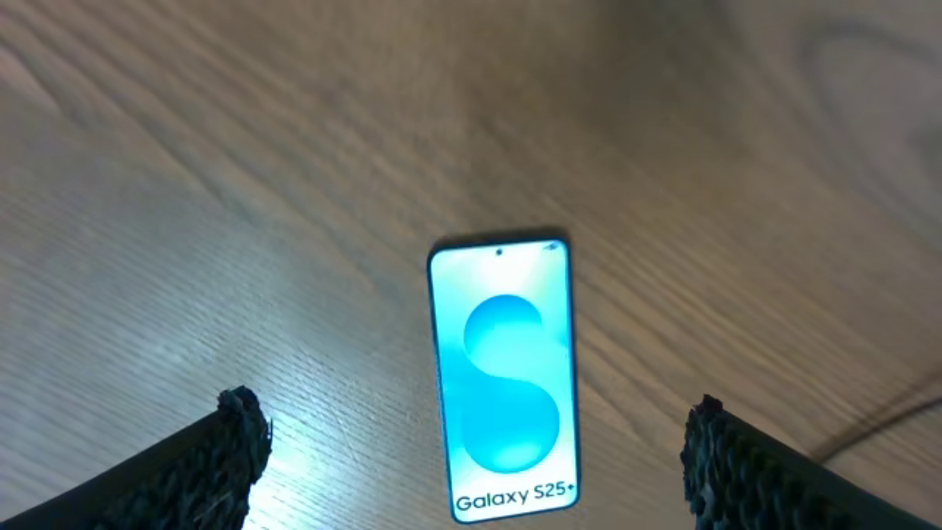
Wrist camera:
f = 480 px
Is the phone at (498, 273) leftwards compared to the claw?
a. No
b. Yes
a
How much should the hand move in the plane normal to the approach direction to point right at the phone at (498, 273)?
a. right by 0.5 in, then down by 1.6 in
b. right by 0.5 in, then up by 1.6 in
a
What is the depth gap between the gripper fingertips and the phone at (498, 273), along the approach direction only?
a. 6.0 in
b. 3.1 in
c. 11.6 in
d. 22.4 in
a
